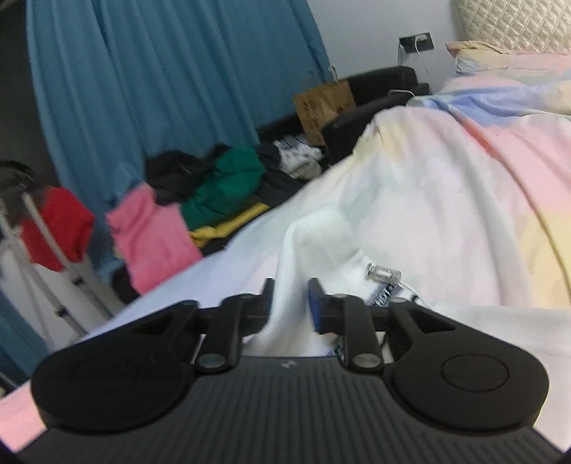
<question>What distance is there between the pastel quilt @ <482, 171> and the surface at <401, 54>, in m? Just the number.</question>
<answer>1.170</answer>
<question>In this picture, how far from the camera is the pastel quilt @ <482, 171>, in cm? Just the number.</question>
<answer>24.2</answer>
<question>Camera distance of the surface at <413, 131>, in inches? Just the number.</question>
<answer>15.0</answer>
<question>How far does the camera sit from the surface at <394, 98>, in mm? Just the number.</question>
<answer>806</answer>
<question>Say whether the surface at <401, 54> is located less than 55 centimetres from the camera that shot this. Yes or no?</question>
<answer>No.</answer>
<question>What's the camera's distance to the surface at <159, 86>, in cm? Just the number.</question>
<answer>105.7</answer>
